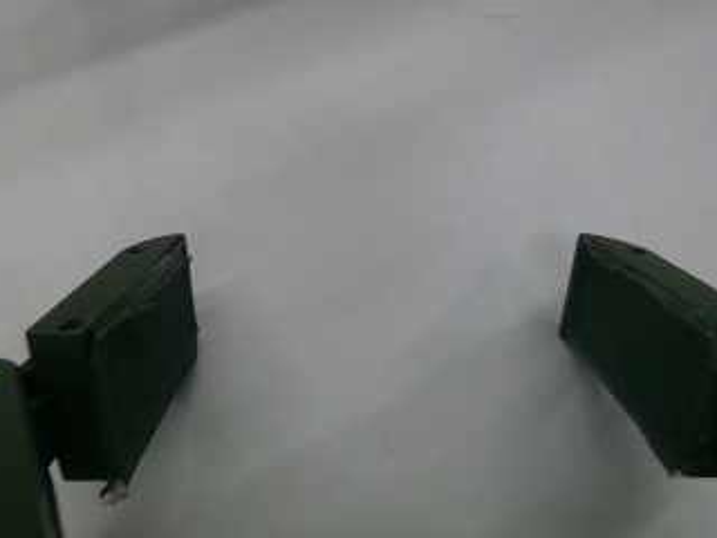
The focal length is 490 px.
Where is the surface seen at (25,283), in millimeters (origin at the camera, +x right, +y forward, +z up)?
(-80, 114, -3)

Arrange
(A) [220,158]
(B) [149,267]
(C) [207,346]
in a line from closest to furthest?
(B) [149,267], (C) [207,346], (A) [220,158]

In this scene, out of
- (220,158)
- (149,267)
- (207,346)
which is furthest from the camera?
(220,158)

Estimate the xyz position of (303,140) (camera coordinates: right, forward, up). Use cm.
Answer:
(-1.5, 13.2, 3.5)

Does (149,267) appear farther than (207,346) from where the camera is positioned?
No

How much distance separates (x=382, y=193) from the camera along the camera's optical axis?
0.125 metres

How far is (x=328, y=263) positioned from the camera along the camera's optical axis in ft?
0.382

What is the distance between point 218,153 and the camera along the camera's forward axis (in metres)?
0.130

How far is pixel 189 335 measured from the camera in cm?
9.8

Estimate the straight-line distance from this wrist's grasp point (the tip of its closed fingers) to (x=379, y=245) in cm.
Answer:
1.4

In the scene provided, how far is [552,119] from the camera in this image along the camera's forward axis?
136 millimetres

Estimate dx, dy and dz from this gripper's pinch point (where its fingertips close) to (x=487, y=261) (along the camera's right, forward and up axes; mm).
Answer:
(23, 4, 9)

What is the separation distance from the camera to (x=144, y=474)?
9.7cm

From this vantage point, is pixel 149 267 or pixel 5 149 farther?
pixel 5 149

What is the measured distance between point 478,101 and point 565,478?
0.098 metres

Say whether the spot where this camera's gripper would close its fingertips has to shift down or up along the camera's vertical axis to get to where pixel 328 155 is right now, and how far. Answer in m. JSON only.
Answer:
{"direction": "up", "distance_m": 0.038}

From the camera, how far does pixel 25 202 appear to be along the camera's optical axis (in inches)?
4.85

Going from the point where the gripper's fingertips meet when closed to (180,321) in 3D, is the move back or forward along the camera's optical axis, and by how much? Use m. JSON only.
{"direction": "back", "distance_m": 0.025}

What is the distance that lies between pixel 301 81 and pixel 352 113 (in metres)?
0.019

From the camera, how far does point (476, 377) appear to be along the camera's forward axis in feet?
0.347

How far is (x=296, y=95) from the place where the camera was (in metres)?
0.138

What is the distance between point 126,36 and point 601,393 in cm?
16.4

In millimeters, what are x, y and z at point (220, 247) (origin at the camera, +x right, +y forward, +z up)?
(-34, 118, 5)

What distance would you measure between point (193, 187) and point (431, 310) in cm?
6.8

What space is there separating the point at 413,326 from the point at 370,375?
0.015 m

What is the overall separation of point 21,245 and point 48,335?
72mm

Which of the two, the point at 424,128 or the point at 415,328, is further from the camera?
the point at 424,128
